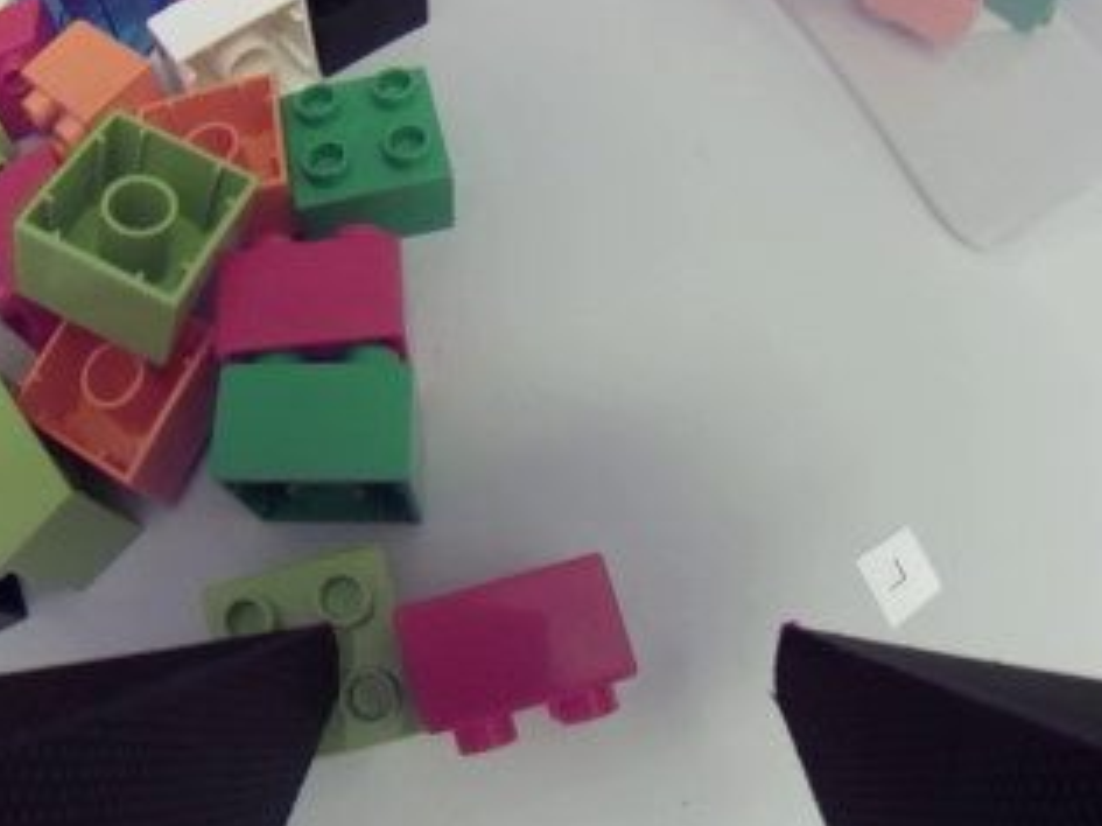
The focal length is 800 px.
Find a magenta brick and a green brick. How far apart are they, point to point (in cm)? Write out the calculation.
Magenta brick: at (516, 642), depth ≈ 11.0 cm
Green brick: at (330, 589), depth ≈ 12.3 cm
Difference in the image plane ≈ 3.1 cm
Depth difference = 12.3 - 11.0 = 1.3 cm
Distance = √(difference in the image plane² + depth difference²) = √(3.1² + 1.3²) = 3.4 cm
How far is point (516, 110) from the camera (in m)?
0.177
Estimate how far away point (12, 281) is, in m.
0.118
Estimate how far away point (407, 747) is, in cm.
13.3
